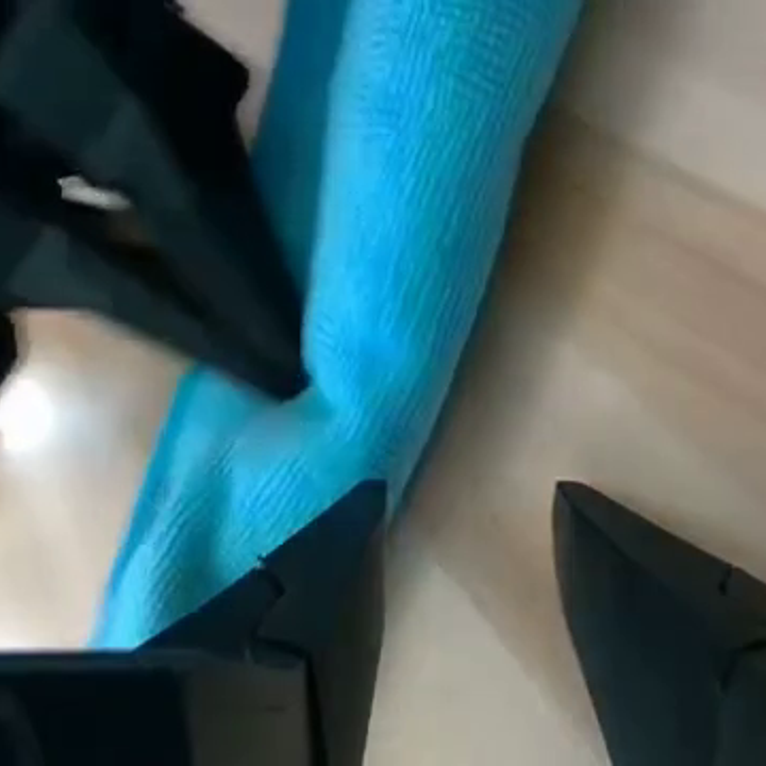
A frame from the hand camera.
Camera-to-light blue microfiber towel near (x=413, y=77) range?
=> About 10 cm
What planar nudge makes the fingers point straight at the light blue microfiber towel?
=> Left: 1 cm / up: 6 cm
